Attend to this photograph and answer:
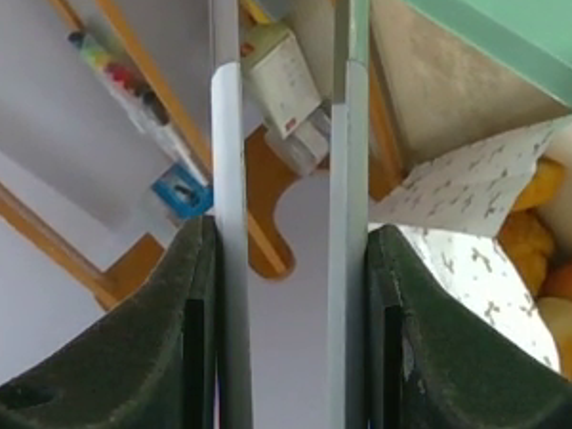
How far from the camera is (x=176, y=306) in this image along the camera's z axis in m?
0.104

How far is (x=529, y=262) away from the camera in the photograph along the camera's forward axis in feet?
2.073

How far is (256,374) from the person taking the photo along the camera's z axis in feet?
2.994

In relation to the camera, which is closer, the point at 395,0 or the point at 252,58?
the point at 395,0

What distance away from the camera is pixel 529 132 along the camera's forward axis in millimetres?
478

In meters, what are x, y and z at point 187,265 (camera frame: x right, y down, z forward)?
(-0.014, 0.007, 0.121)

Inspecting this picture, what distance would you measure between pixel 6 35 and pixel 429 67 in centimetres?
32.6

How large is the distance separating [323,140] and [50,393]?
29.69 inches

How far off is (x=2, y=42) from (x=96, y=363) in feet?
1.986

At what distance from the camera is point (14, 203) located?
23.86 inches

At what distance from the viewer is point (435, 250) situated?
0.514 m

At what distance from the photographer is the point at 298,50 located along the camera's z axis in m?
0.728

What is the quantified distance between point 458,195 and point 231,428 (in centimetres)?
42.7

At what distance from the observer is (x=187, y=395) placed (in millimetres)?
85

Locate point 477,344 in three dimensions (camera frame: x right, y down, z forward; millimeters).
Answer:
(21, 14, 92)

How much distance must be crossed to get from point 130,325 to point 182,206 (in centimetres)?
64.1

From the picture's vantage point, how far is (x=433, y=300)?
0.107 metres

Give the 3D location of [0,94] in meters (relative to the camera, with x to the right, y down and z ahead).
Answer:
(-0.230, -0.098, 0.666)

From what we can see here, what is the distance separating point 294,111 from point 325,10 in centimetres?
13.8
